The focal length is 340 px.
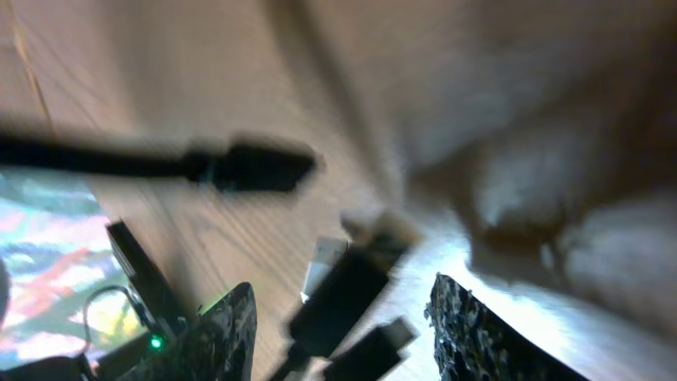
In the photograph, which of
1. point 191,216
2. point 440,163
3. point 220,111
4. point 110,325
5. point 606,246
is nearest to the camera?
point 606,246

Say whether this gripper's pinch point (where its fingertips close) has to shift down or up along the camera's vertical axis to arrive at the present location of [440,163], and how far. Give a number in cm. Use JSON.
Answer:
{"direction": "up", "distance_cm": 4.2}

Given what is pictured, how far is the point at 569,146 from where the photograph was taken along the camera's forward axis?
0.073m

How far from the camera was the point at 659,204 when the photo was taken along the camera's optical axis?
65 mm

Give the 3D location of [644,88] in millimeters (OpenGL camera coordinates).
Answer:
(56, 18, -62)

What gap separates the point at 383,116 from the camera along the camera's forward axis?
105 mm

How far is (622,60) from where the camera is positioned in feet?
0.205

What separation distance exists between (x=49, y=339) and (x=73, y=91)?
34.39 inches

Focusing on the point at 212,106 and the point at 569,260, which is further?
the point at 212,106

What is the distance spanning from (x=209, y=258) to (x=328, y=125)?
0.186 m

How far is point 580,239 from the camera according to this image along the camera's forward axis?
0.253ft

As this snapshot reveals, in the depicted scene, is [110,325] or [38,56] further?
[110,325]

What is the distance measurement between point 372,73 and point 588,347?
0.300 ft

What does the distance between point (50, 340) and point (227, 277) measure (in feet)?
3.489

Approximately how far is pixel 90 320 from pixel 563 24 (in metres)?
1.297

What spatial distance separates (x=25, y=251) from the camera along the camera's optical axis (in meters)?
0.774

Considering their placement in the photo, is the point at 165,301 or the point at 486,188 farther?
the point at 165,301

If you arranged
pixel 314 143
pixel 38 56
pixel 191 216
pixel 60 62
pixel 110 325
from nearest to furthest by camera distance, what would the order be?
pixel 314 143, pixel 191 216, pixel 60 62, pixel 38 56, pixel 110 325

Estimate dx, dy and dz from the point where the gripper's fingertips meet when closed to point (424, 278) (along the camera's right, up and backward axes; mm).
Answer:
(30, 5, -20)

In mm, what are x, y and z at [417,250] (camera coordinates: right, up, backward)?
(27, -20, -113)

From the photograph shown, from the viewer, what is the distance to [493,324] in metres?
0.068

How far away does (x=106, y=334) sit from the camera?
1.094 m

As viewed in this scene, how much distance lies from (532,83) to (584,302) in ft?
0.174

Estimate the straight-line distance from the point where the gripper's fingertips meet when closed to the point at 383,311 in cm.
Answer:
4.7

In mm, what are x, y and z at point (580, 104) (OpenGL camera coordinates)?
(50, 17, -69)

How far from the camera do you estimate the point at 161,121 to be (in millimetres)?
243

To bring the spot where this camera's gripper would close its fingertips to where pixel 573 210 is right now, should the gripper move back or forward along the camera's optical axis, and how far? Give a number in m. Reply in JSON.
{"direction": "back", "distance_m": 0.019}
